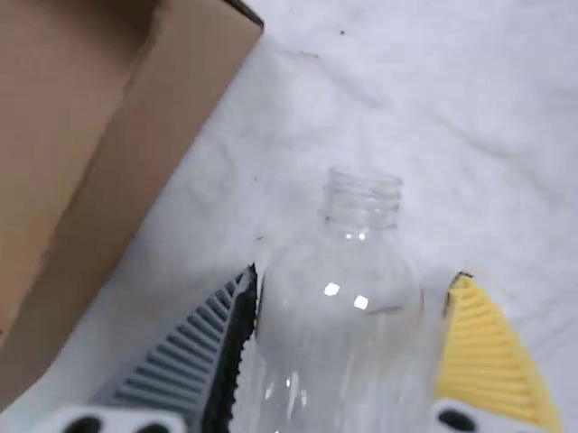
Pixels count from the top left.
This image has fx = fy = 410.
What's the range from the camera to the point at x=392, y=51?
Roughly 0.113 m.

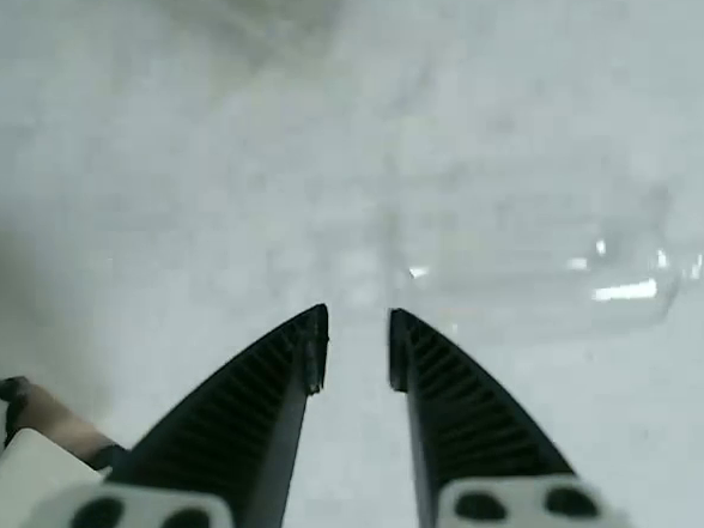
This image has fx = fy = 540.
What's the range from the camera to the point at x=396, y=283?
Roughly 0.216 m.

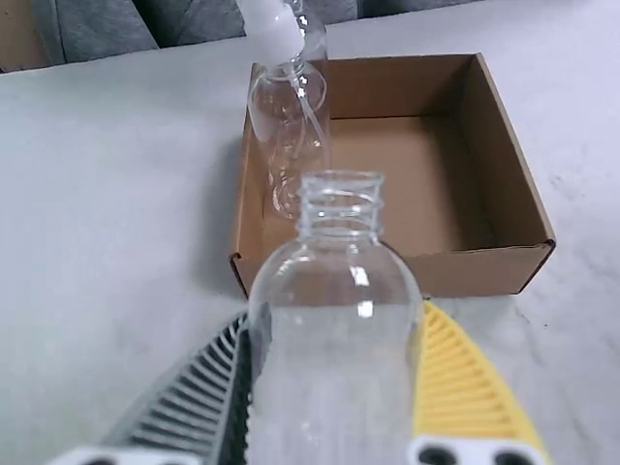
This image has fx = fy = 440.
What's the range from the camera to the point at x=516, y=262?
Roughly 0.214 m.

